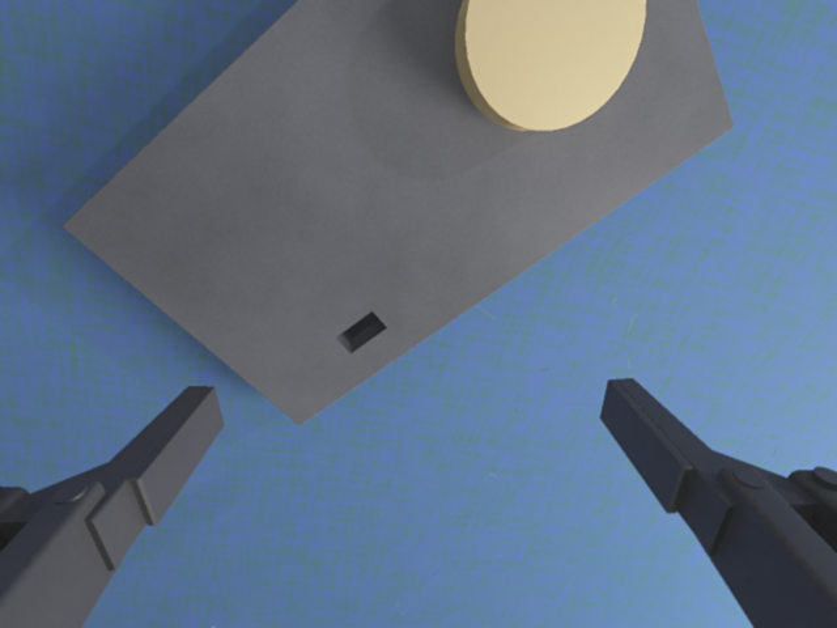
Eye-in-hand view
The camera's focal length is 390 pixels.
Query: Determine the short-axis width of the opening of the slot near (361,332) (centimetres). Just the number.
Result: 0.9
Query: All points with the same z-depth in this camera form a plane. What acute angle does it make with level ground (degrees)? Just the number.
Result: 26
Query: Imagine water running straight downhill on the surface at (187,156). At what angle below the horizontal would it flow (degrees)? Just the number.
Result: 0
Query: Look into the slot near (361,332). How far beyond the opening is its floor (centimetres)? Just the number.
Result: 1.3
